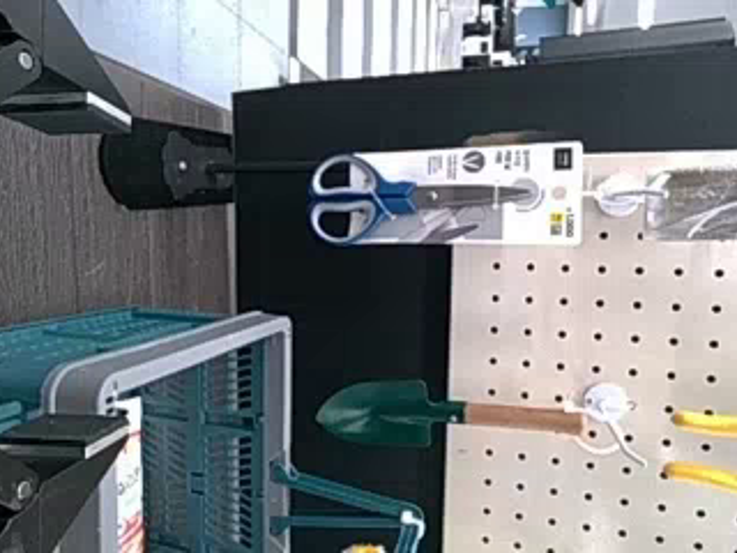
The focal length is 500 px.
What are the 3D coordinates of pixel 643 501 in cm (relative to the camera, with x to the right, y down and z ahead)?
(24.0, 19.6, 44.0)

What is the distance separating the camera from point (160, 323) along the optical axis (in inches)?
14.77

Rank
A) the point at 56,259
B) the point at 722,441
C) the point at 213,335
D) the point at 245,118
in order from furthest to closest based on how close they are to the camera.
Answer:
1. the point at 245,118
2. the point at 722,441
3. the point at 56,259
4. the point at 213,335

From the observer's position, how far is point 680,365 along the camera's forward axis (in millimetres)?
424

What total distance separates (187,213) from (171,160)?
0.292 ft

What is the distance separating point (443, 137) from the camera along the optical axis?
0.469 metres

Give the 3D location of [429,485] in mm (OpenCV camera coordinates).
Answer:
(61, 210, 502)

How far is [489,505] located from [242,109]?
46.9 centimetres

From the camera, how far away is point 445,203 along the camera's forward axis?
363 millimetres

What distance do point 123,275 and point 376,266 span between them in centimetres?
23.5

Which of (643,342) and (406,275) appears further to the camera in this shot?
(406,275)

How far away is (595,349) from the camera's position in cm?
44.0

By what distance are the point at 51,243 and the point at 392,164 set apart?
26.4 centimetres

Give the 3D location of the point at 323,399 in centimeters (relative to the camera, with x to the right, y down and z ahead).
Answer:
(-4.8, 13.1, 52.7)

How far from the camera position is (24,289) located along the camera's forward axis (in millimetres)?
346

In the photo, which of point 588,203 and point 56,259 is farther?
point 588,203

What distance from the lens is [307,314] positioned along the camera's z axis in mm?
523

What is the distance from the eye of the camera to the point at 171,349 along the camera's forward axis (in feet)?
0.843

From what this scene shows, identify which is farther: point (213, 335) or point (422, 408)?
point (422, 408)

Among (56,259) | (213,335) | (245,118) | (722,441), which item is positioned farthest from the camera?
(245,118)

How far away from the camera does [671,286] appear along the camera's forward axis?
0.421 meters

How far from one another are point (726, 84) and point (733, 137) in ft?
0.141

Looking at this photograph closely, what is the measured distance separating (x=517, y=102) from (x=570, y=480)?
34.4 cm
